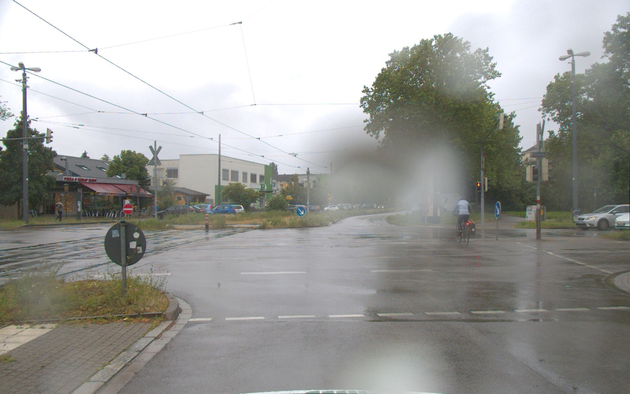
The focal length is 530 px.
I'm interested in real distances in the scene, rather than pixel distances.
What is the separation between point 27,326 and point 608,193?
57.1 m

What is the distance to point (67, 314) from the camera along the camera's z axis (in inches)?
268

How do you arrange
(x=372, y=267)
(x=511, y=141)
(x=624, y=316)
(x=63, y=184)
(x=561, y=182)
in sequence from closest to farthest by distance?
(x=624, y=316), (x=372, y=267), (x=511, y=141), (x=63, y=184), (x=561, y=182)

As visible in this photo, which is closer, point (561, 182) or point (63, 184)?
point (63, 184)

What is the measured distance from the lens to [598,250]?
16412 mm

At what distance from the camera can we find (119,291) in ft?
24.8

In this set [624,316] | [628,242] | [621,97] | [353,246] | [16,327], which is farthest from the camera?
[621,97]

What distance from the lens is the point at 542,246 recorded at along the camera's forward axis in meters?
17.8

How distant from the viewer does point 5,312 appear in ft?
22.0

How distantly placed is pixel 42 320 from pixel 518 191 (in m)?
74.5

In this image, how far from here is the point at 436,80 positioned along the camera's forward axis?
4559 cm

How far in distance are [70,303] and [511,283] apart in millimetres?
7674

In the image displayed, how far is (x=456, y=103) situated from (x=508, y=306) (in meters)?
39.4

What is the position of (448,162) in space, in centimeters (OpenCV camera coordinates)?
(1258, -293, 5212)

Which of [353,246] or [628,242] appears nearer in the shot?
[353,246]

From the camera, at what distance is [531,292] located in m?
9.37

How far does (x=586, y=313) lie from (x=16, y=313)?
7810 mm

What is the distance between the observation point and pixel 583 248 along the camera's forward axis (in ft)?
56.9

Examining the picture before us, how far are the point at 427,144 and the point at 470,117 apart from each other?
14.2 ft

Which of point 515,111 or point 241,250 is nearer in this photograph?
point 241,250

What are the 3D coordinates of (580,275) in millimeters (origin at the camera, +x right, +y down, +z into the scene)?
(5683, 1698, 11556)

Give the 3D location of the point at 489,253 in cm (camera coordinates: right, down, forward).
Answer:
(502, 169, 1570)

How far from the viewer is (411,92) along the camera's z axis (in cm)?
4821
